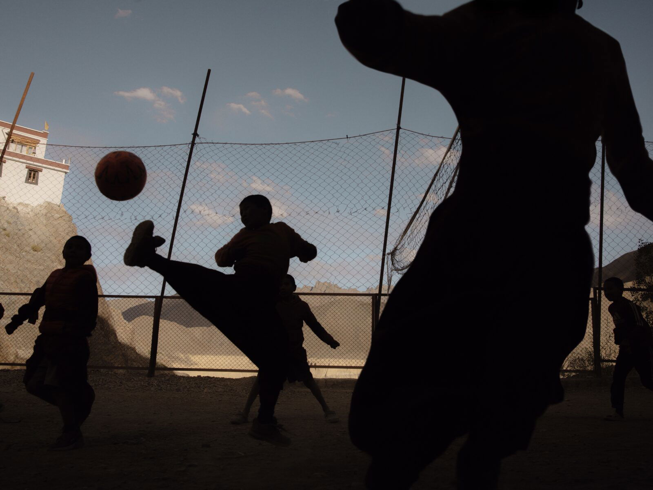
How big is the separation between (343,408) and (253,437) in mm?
3181

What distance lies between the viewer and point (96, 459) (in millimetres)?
2918

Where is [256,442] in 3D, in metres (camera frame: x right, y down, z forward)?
(-0.50, 1.41, 3.54)

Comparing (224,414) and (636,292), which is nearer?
(224,414)

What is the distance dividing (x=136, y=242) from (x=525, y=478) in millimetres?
2267

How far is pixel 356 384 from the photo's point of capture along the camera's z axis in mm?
1319

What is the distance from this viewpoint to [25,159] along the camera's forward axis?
34.4 feet

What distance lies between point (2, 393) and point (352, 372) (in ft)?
25.4

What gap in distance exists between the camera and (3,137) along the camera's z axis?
18000mm

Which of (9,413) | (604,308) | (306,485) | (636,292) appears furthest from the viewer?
(604,308)

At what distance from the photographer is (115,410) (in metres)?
5.05

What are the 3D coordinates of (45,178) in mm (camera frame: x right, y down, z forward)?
(-7044, -1665, 12430)

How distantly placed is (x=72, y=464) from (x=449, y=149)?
15.7 ft

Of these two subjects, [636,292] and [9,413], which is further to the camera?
[636,292]

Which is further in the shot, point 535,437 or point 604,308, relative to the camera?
point 604,308

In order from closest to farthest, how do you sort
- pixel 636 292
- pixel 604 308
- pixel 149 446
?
pixel 149 446 < pixel 636 292 < pixel 604 308

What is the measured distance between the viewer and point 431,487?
2.41 meters

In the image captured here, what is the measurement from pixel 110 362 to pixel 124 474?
1275 cm

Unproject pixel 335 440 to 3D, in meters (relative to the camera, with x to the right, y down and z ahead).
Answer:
(0.07, 1.47, 3.72)

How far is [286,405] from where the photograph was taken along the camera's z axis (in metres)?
5.89

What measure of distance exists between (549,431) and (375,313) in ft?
10.9

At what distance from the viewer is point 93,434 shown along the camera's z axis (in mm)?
3754

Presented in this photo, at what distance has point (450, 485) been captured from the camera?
7.97 feet
